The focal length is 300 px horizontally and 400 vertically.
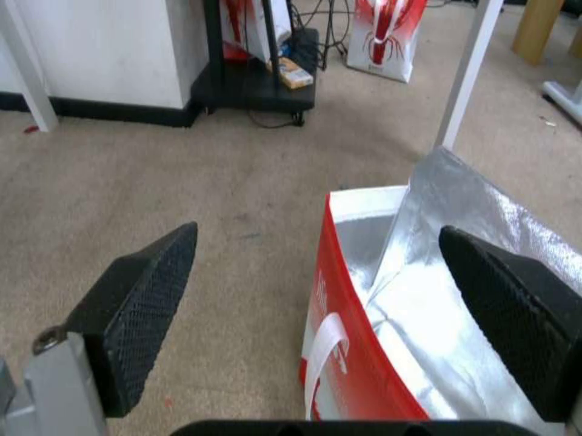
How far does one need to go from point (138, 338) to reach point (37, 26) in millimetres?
1119

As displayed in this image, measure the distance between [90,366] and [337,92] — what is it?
1.232 m

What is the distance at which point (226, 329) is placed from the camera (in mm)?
523

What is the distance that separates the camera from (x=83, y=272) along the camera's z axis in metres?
0.592

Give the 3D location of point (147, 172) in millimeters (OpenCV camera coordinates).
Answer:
(-401, -102, 809)

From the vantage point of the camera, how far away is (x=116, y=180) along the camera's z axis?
780 millimetres

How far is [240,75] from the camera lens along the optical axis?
105.2 centimetres

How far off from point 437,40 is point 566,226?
134.6cm

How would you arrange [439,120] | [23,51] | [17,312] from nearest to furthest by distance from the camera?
[17,312]
[23,51]
[439,120]

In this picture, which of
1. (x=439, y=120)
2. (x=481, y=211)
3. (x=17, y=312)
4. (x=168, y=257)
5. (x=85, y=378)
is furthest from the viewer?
(x=439, y=120)

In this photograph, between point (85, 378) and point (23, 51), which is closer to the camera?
point (85, 378)

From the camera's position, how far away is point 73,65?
88.8cm

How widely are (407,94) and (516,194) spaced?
574mm

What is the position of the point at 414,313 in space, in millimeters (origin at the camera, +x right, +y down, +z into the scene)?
(195, 110, 468)

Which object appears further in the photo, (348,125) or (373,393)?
(348,125)

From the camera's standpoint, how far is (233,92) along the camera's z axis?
3.203 ft

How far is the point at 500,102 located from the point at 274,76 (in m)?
0.953

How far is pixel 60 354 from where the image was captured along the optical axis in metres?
0.060

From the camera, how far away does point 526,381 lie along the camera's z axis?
8.0cm

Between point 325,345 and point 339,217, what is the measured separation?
4.00 inches

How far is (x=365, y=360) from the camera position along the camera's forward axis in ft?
0.691

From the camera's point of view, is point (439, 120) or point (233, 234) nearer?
point (233, 234)

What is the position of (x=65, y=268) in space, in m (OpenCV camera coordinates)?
(-0.464, 0.071, 0.596)
